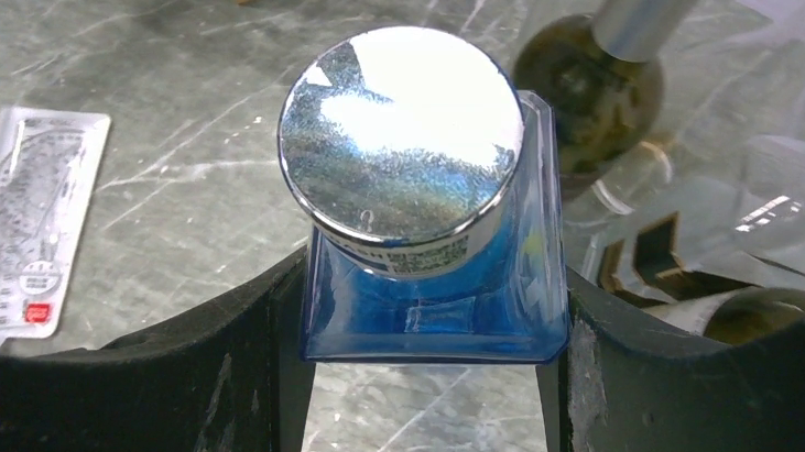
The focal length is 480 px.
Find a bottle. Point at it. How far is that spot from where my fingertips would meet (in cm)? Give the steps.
Where the fingertips would meet: at (429, 258), depth ≈ 14.9 cm
Bottle: at (417, 145), depth ≈ 7.0 cm
Forward = object depth - fingertip depth = 7.0 - 14.9 = -7.9 cm
Right of the fingertips ≈ 0.1 cm
Down from the fingertips ≈ -2.6 cm
Total distance = sqrt(forward^2 + right^2 + down^2) = sqrt((-7.9)^2 + 0.1^2 + (-2.6)^2) = 8.3 cm
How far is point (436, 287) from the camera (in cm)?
9.1
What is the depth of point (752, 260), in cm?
21.1
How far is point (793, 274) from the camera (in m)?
0.205
